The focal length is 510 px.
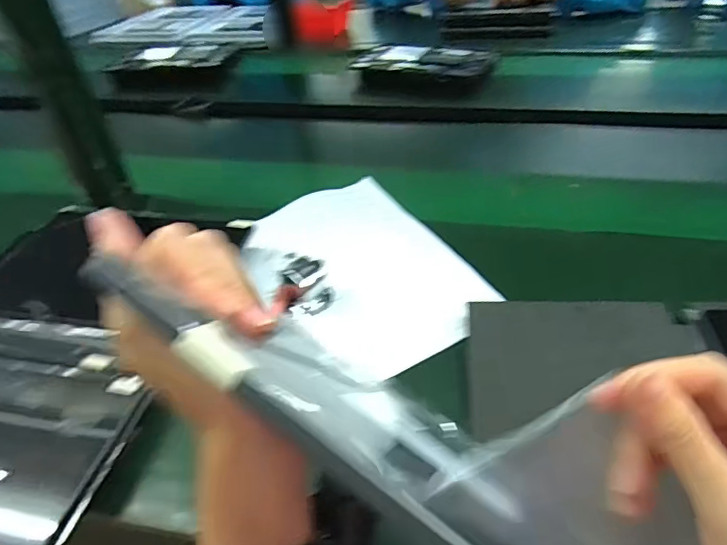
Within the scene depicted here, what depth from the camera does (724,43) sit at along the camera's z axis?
1343 mm

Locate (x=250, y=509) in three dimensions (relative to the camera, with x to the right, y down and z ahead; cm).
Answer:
(-4.6, 9.7, 21.1)

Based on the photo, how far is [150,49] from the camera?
4.236 ft

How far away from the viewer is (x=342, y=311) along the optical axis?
53.7 cm

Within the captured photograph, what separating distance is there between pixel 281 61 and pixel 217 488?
129.0cm

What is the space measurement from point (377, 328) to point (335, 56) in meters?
1.053

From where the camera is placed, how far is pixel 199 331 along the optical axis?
162 millimetres

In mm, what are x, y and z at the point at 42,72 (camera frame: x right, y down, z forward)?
(-356, -222, 588)

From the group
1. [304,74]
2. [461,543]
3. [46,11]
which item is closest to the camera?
[461,543]

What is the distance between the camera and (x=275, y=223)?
613mm

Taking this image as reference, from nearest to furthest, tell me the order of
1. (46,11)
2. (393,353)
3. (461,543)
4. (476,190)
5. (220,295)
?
1. (461,543)
2. (220,295)
3. (393,353)
4. (46,11)
5. (476,190)

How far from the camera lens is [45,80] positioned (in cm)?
59.4

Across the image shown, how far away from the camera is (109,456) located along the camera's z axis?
40.5 centimetres

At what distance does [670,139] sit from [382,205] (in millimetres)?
795

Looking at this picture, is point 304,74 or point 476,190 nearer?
point 476,190

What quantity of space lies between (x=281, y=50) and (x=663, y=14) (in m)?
1.064

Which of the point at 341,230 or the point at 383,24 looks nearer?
the point at 341,230

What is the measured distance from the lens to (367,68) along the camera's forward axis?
42.21 inches

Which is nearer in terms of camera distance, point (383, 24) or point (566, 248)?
point (566, 248)

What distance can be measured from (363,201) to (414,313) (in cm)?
20.4

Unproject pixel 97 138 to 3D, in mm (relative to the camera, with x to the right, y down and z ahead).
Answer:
(-323, -163, 640)

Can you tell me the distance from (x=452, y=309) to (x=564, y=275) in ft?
0.748

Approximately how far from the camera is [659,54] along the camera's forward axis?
4.725ft
